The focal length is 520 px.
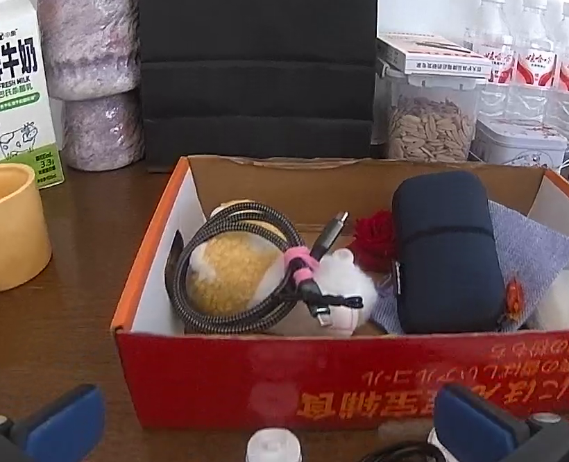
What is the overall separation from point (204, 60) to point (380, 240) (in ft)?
0.945

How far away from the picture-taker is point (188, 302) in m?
0.318

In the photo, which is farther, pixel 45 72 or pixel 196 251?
pixel 45 72

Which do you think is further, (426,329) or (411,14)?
(411,14)

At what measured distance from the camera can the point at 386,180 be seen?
43.4 centimetres

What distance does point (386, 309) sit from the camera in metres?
0.345

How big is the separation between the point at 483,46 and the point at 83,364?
569 millimetres

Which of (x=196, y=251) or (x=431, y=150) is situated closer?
(x=196, y=251)

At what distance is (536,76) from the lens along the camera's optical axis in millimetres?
590

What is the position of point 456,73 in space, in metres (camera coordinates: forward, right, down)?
(0.491, 0.174, -0.161)

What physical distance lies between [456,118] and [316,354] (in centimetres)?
41.4

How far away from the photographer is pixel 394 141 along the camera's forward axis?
0.571 meters

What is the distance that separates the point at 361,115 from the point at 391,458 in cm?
39.9

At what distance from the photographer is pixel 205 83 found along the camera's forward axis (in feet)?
1.781

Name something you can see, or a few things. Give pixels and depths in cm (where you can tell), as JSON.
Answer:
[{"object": "grey cloth", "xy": [530, 249], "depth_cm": 32.9}, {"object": "coiled braided cable", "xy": [245, 263]}, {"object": "navy pouch", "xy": [447, 256], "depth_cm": 32.7}, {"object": "seed jar", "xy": [433, 117], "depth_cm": 55.3}, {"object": "red cardboard box", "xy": [398, 377], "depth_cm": 24.0}]

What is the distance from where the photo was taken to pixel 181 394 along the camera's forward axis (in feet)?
0.805

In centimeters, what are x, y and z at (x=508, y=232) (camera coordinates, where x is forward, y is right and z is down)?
(34.7, 16.1, -0.1)

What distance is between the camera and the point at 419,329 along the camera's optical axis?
30.9cm
